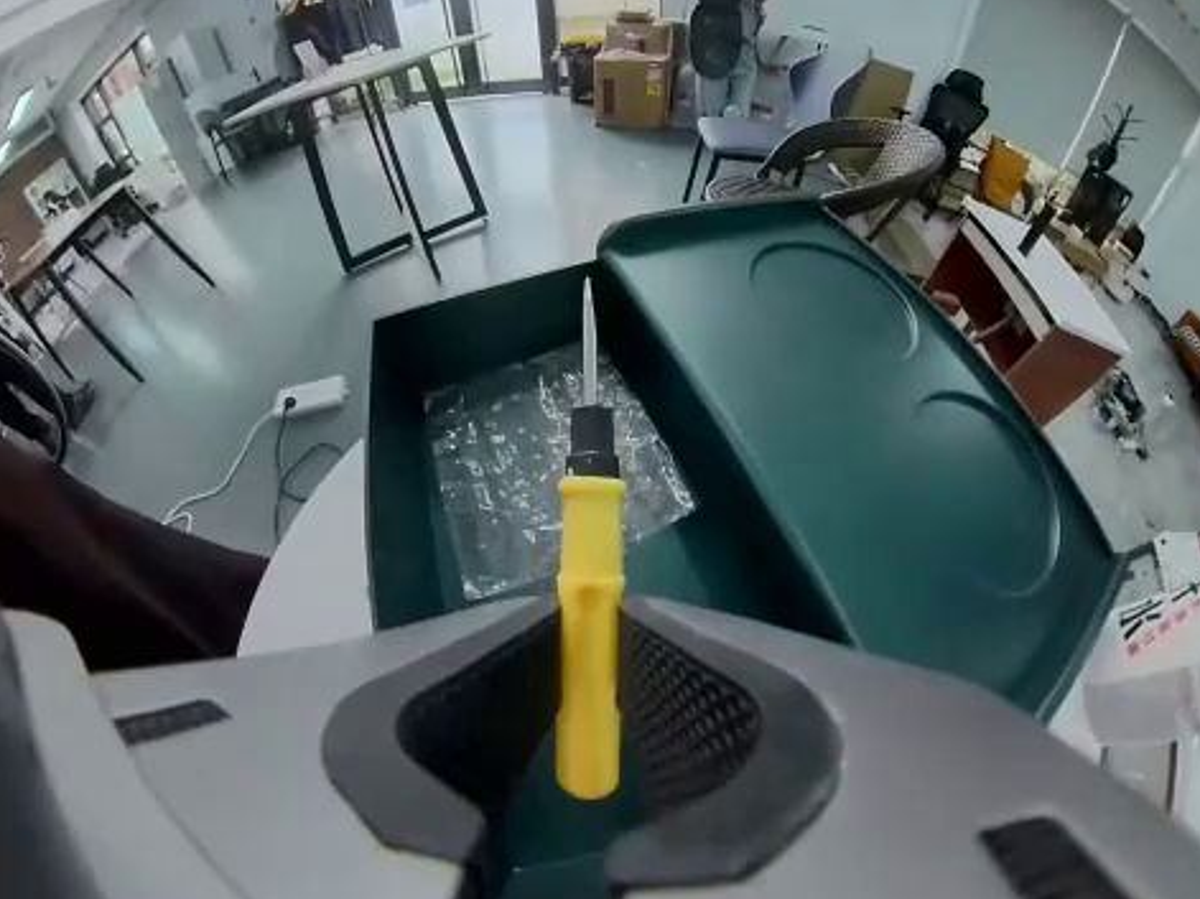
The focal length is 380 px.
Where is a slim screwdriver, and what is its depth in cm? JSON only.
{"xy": [584, 584], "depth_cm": 9.4}
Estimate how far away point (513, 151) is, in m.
2.205
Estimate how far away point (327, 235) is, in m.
1.680
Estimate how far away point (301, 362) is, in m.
1.191
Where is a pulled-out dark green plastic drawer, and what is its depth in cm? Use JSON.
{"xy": [393, 457], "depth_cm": 15.2}
